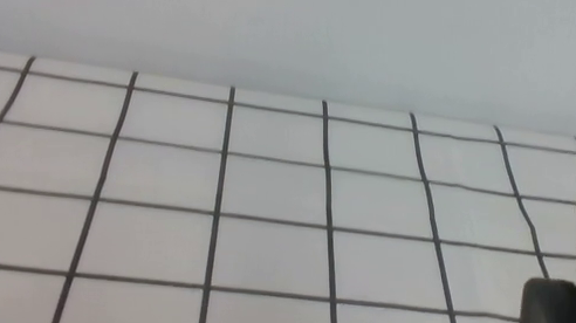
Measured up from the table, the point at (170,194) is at 0 centimeters.
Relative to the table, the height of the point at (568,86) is 3 centimeters.
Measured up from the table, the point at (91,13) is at 3 centimeters.
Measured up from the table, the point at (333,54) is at 3 centimeters.
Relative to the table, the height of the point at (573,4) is 8 centimeters.
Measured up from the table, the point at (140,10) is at 4 centimeters.
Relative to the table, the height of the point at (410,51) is 4 centimeters.
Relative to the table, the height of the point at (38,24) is 2 centimeters.
